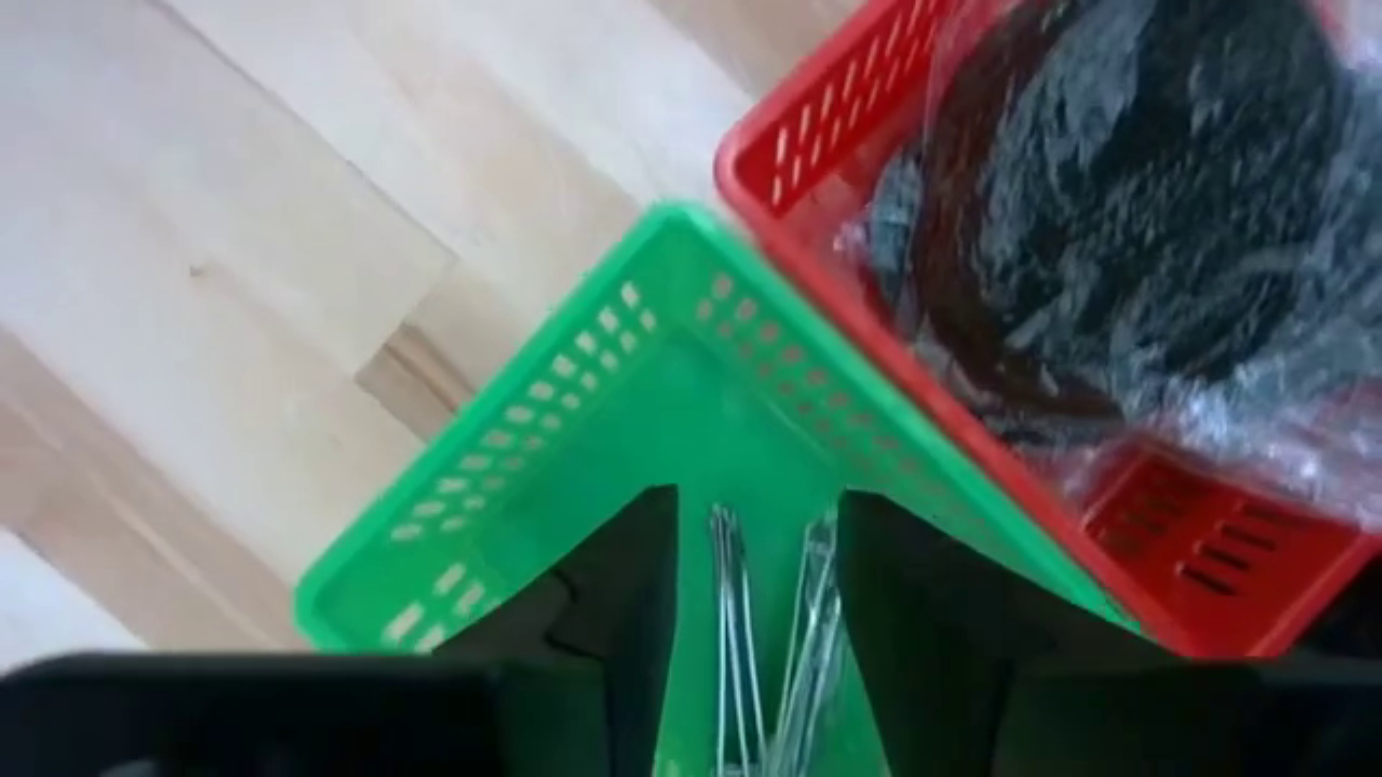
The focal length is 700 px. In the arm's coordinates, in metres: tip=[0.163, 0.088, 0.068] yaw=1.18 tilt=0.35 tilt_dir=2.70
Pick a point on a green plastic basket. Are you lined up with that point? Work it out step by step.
Green plastic basket: at (683, 385)
Where the gripper would land: (726, 456)
Gap right in the image ~ -0.012 m
Gap up in the image ~ 0.020 m
Image right, in the arm's axes = (cos(yaw), sin(yaw)) = (cos(1.18), sin(1.18)) = (0.381, 0.925)
Image up, in the arm's axes = (-sin(yaw), cos(yaw)) = (-0.925, 0.381)
Move = gap right * image right + gap up * image up = -0.012 * (0.381, 0.925) + 0.020 * (-0.925, 0.381) = (-0.023, -0.003) m
New position = tip + move = (0.163, 0.088) + (-0.023, -0.003) = (0.140, 0.085) m
Distance to move = sqrt((-0.023)**2 + (-0.003)**2) = 0.023 m
Lined up (within 0.02 m)? 0.023 >= 0.02, so no
